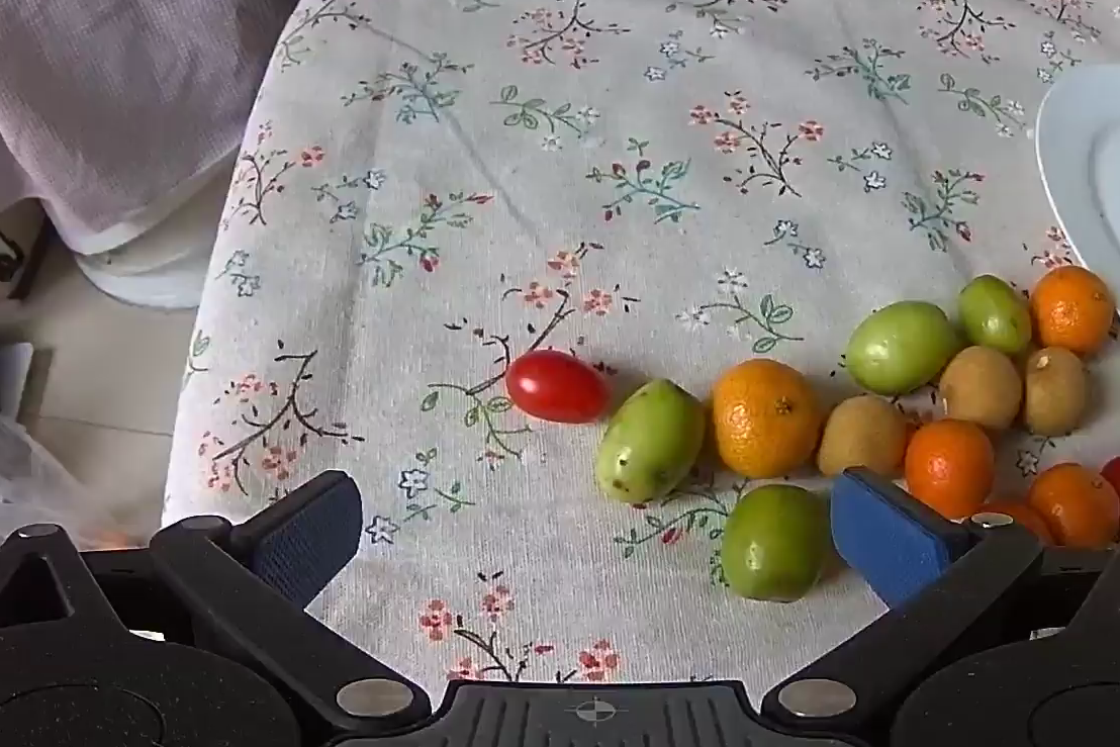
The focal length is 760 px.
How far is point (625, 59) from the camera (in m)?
0.324
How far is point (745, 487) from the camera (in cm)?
21.6
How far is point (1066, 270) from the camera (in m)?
0.234
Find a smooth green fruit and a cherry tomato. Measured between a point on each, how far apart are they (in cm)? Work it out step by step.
Smooth green fruit: pixel (649, 448), depth ≈ 20.1 cm
Cherry tomato: pixel (548, 384), depth ≈ 21.8 cm
Offset across the image ≈ 3.2 cm
Depth offset = 21.8 - 20.1 = 1.7 cm
Total distance = √(offset across the image² + depth offset²) = √(3.2² + 1.7²) = 3.6 cm
